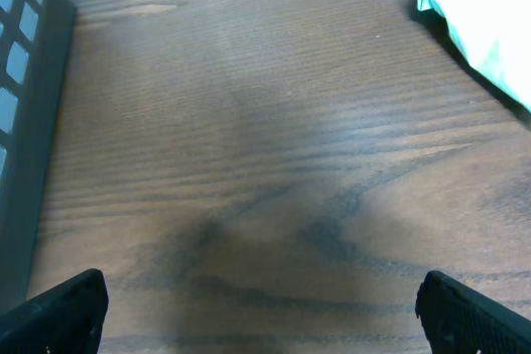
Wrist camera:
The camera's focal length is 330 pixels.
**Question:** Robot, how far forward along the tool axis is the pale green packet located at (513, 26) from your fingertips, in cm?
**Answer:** Still 12.7 cm.

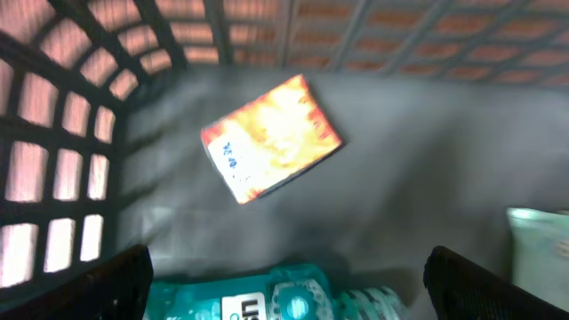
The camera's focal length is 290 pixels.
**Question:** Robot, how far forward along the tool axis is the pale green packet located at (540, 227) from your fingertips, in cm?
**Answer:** Still 8.0 cm.

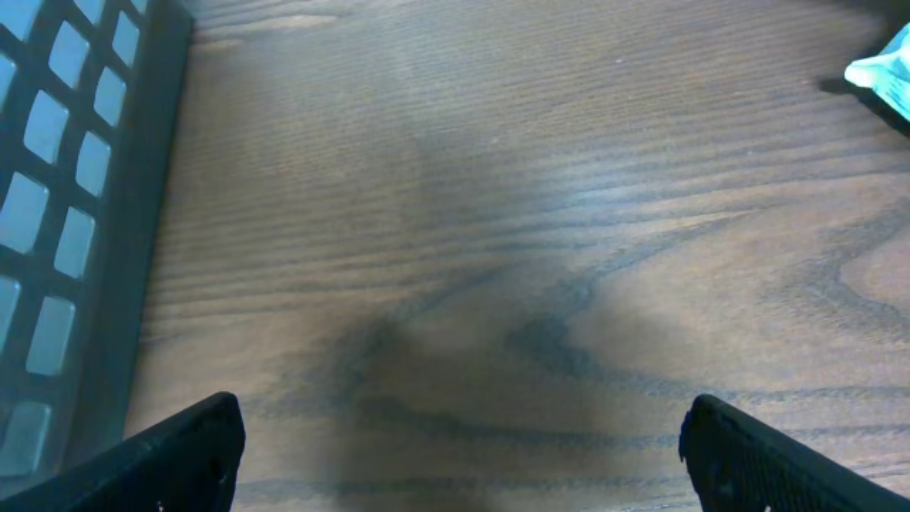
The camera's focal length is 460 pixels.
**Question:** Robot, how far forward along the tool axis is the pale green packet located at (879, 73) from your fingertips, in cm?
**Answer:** Still 15.2 cm.

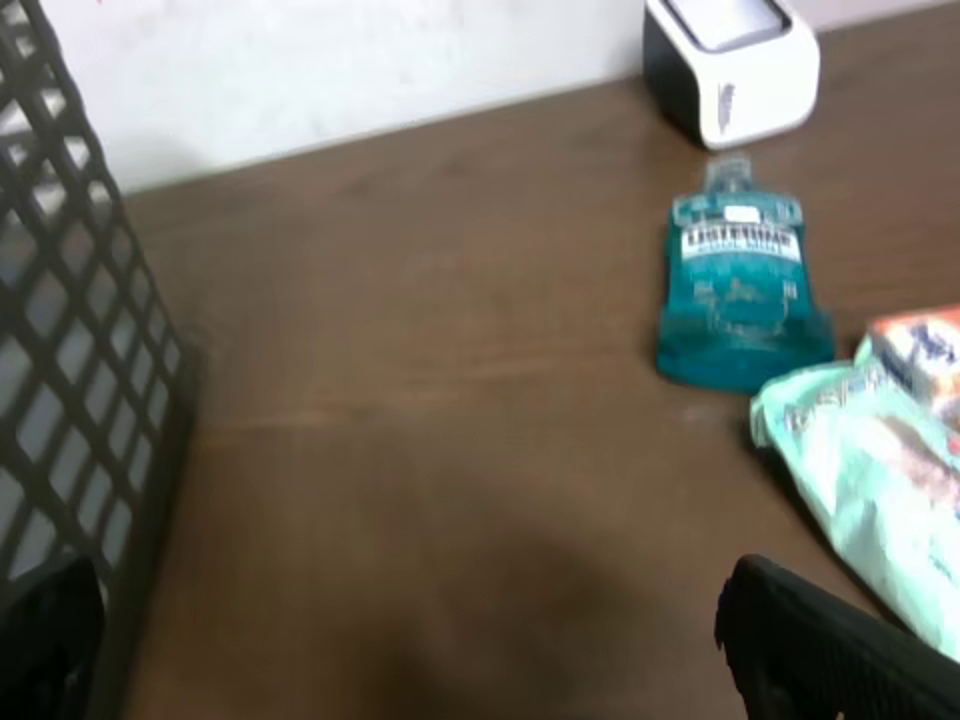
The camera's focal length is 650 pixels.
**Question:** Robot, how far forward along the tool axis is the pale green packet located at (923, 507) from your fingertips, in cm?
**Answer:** Still 10.7 cm.

